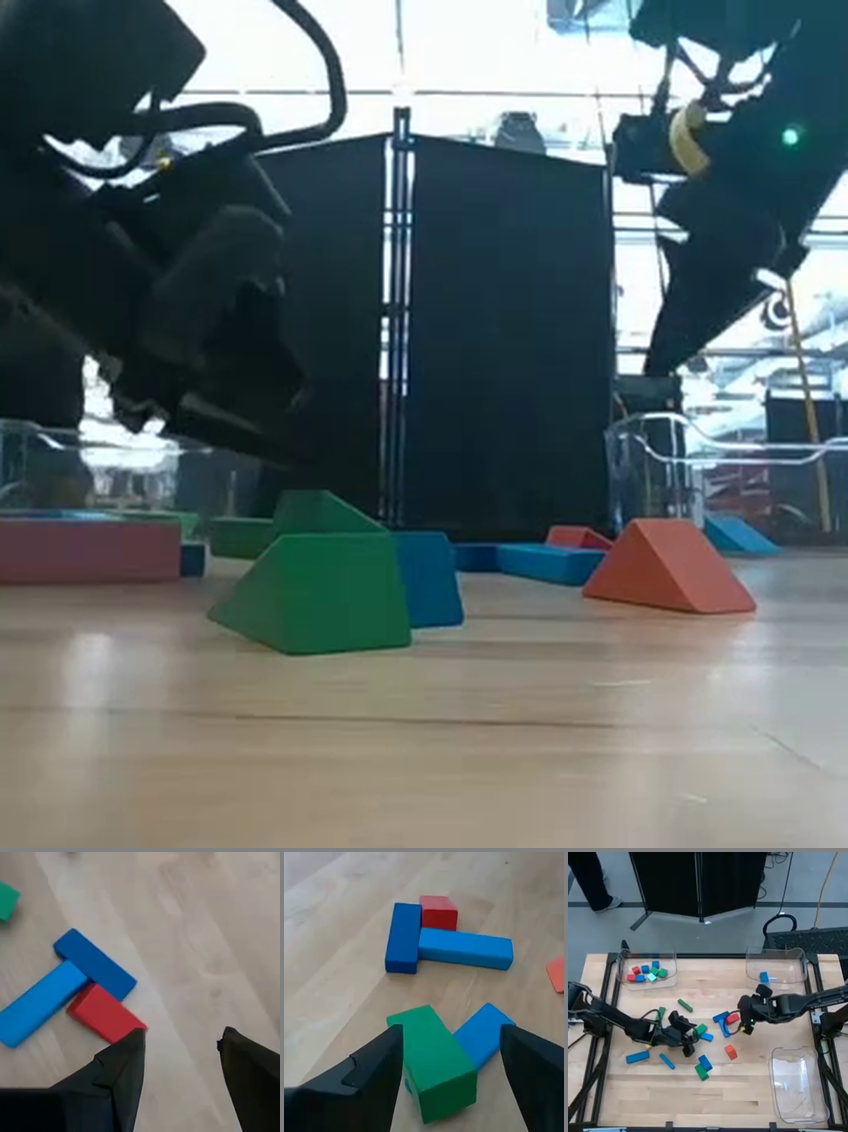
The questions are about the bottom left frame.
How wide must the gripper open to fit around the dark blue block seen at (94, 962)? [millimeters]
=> approximately 24 mm
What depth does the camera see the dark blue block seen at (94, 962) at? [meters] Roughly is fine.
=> approximately 0.21 m
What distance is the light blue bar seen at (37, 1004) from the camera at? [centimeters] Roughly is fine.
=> approximately 19 cm
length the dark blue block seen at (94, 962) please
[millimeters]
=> approximately 72 mm
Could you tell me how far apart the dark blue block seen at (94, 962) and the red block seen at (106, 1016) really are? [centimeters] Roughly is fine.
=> approximately 5 cm
